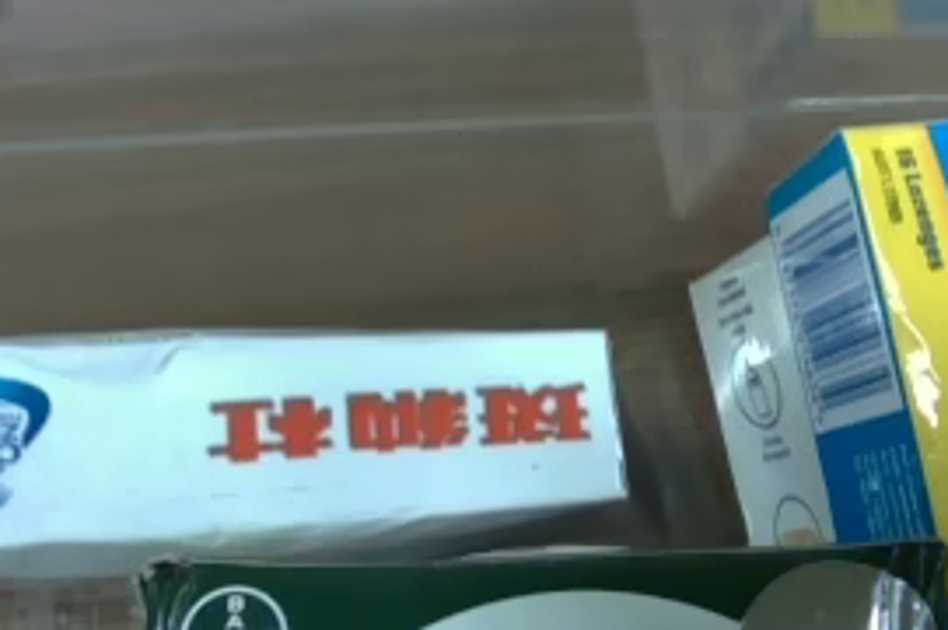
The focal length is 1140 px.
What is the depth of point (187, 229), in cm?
19.1
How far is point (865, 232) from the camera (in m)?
0.137
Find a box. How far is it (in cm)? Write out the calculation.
Position in the image: (40, 456)
Opposite edges: (63, 340), (72, 574)
Apparent size = √((72 − 63)² + (574 − 340)²) = 234 px
Physical size ≈ 2.7 cm
Depth = focal length × physical size ÷ apparent size = 1140 × 2.7 ÷ 234 = 13.2 cm
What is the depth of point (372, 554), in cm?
14.1
